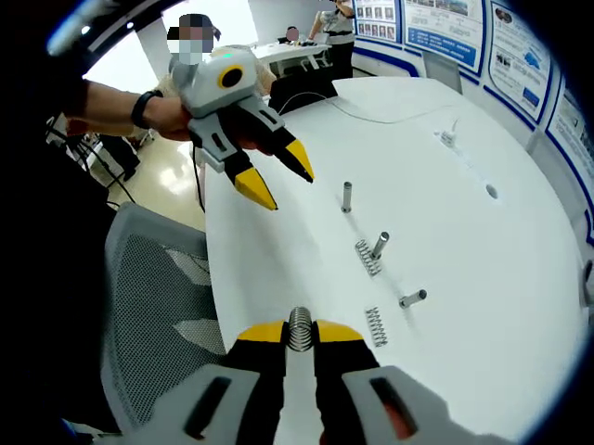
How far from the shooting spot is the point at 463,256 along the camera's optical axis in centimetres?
23.1

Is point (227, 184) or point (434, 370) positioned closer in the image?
point (434, 370)

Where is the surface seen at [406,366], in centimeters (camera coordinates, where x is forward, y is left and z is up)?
(17.7, -13.4, -17.5)

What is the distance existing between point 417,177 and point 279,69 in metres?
2.414

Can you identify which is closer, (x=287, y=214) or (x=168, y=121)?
(x=168, y=121)

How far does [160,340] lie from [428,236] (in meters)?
0.422

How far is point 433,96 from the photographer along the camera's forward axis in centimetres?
51.1

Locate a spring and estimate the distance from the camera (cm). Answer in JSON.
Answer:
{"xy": [298, 325], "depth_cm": 11.0}

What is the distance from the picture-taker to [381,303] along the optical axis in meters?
0.227

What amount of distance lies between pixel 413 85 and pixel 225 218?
0.901 m

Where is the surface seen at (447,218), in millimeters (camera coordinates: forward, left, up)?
(268, -253, 20)

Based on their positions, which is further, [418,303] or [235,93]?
[418,303]

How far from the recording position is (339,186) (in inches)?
13.02

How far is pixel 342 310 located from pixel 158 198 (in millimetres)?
2145

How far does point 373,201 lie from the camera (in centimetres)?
30.5

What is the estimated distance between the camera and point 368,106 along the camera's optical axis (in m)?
0.473

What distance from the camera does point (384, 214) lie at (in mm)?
290

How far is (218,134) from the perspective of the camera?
16.7 centimetres

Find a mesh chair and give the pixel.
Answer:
(159,307)
